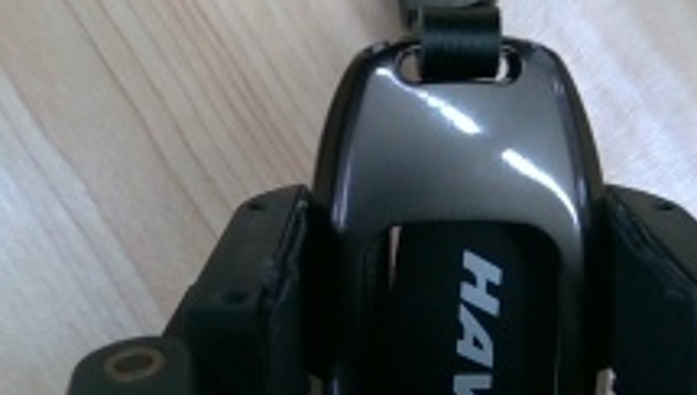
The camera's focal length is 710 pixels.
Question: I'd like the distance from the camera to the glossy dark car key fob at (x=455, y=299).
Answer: ~89mm.

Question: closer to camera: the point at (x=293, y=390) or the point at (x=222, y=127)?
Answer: The point at (x=293, y=390).

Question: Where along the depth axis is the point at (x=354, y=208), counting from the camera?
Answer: ~91mm.

